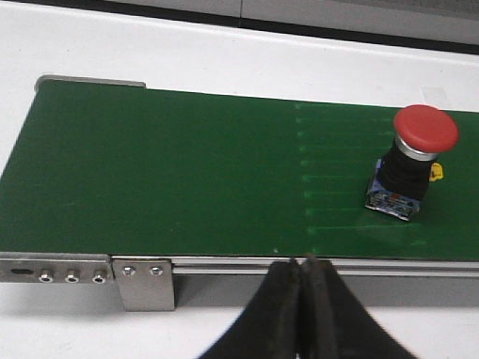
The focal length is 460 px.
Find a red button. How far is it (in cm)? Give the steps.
Pixel: (427, 130)
Edges: (394, 121), (457, 136)
Size in pixels = sqrt((457 - 394)^2 + (136 - 121)^2) = 65 px
Physical size: about 3.9 cm
Depth = focal length * physical size / size in pixels = 460 * 3.9 / 65 = 27.6 cm
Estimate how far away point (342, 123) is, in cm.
37.3
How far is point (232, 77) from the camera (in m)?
0.492
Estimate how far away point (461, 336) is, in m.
0.347
